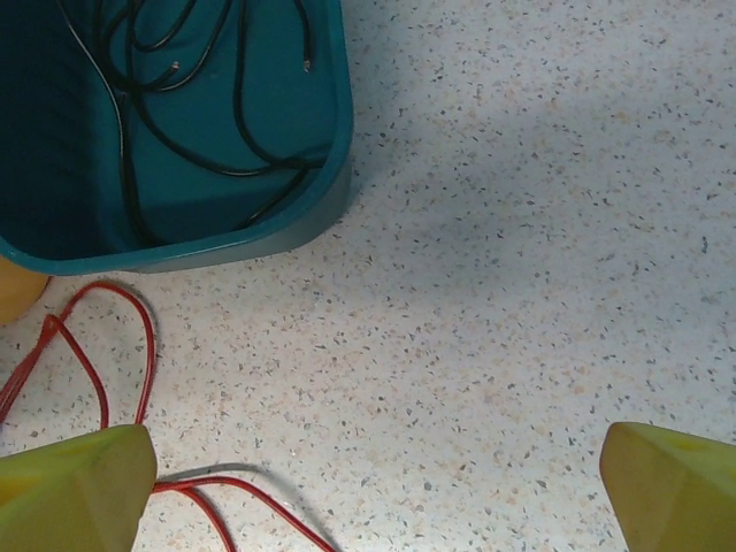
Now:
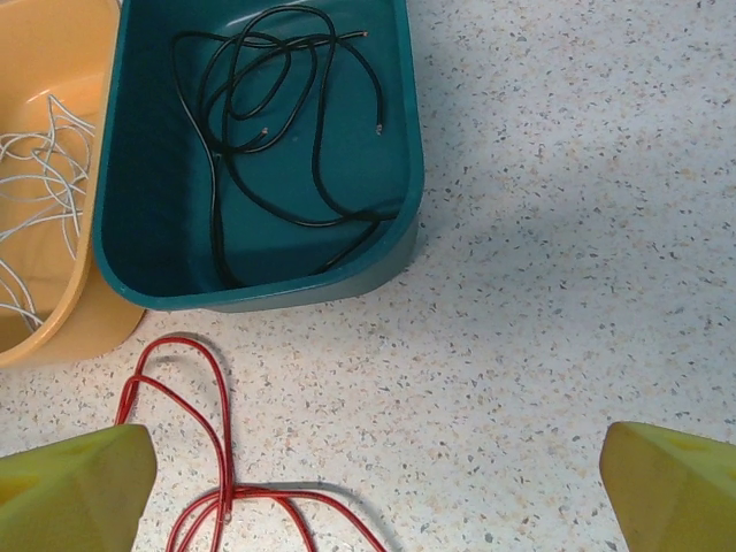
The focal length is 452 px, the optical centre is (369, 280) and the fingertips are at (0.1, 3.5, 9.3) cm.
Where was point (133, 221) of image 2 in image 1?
[22, 172]
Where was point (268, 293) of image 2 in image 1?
[190, 252]
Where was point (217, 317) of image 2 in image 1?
[137, 279]
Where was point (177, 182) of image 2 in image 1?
[75, 125]
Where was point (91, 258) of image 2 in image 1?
out of view
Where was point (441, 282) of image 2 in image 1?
[376, 233]
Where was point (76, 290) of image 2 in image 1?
out of view
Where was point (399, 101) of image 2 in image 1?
[326, 34]
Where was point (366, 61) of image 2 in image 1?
out of view
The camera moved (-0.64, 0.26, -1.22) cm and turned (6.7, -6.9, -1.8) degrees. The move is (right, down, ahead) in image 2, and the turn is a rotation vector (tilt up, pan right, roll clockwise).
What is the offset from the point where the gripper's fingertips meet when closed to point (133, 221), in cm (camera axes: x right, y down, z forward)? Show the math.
In image 1: (22, 172)
Lens distortion: small, but there's too little parallax to triangulate reliably
Depth by eye ≈ 23.8 cm
Right of the camera = (x - centre x) * depth / focal length = (133 - 369) * 23.8 / 452 = -12.4 cm
Down from the camera = (y - centre y) * depth / focal length = (221 - 280) * 23.8 / 452 = -3.1 cm
Offset = (right, down, depth) - fingertips = (-12.4, -3.1, 23.8) - (0.1, 3.5, 9.3) = (-12.5, -6.6, 14.5) cm
Between the fingers? no
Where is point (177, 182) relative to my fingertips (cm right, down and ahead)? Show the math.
In image 1: (75, 125)
Lens distortion: small, but there's too little parallax to triangulate reliably
Depth by eye ≈ 27.8 cm
Right of the camera = (x - centre x) * depth / focal length = (177 - 369) * 27.8 / 452 = -11.8 cm
Down from the camera = (y - centre y) * depth / focal length = (182 - 280) * 27.8 / 452 = -6.0 cm
Offset = (right, down, depth) - fingertips = (-11.8, -6.0, 27.8) - (0.1, 3.5, 9.3) = (-11.9, -9.5, 18.5) cm
Between the fingers? no
